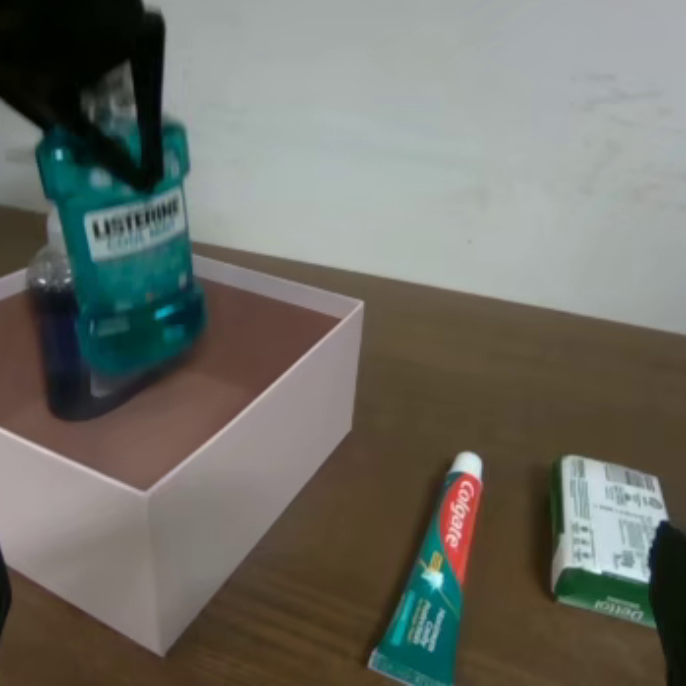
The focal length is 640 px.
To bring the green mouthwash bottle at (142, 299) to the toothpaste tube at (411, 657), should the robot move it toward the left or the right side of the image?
right
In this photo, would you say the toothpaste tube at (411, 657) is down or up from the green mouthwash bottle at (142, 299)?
down
